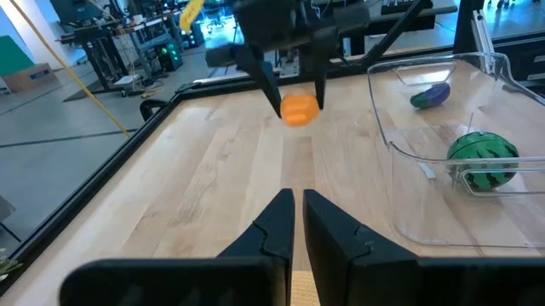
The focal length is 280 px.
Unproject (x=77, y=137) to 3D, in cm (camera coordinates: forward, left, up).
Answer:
(283.1, 204.1, 19.0)

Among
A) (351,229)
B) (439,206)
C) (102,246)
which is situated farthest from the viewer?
(102,246)

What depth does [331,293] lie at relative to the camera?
2.86 inches

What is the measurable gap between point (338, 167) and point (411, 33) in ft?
2.574

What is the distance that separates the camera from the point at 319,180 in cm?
37.5

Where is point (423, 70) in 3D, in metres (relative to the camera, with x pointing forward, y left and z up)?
(0.641, -0.349, 0.199)

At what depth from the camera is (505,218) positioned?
0.903ft

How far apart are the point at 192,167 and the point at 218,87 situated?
1.180ft

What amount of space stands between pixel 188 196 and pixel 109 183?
16.9 cm

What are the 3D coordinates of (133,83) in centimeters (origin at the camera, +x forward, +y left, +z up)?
(355.2, 183.4, 93.4)

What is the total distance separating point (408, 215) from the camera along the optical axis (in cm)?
30.0

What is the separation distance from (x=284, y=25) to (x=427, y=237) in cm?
24.7

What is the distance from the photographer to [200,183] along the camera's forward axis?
419 millimetres

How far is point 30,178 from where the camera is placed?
88.57 inches

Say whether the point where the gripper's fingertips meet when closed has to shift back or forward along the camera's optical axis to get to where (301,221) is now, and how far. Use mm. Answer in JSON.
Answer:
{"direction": "forward", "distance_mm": 211}

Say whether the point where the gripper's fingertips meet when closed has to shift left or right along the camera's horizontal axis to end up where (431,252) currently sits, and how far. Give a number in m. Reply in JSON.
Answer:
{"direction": "right", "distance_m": 0.139}

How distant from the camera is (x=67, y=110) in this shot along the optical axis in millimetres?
3694

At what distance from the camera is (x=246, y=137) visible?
516 mm

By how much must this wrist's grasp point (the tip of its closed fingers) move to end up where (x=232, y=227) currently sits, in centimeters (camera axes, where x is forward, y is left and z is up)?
(22.2, 6.1, -6.7)

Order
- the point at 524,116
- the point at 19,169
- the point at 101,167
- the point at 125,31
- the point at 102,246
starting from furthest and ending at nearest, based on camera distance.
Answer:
1. the point at 125,31
2. the point at 19,169
3. the point at 101,167
4. the point at 524,116
5. the point at 102,246

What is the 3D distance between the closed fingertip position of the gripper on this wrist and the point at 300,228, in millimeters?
213

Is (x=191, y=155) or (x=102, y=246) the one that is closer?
(x=102, y=246)

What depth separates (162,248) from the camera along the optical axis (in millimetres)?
321

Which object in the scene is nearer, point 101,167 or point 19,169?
point 101,167

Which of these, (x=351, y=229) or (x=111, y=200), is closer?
(x=351, y=229)

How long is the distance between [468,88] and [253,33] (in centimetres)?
48.0

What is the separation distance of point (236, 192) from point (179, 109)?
41.4 cm
